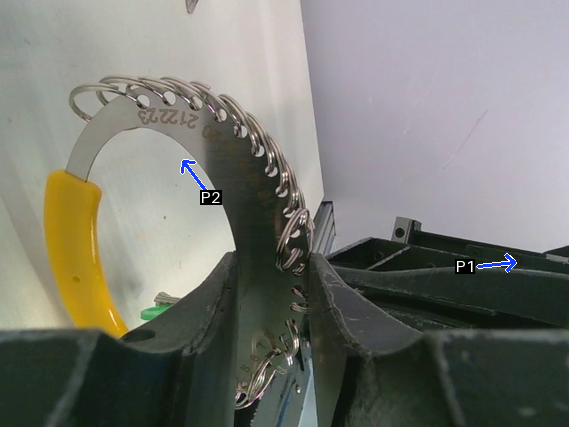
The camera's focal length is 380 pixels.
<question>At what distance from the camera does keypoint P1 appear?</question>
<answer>About 7.0 inches from the camera.</answer>
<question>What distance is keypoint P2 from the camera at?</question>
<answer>Maybe 9.8 inches.</answer>
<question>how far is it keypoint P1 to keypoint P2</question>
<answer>My estimate is 7.7 inches.</answer>
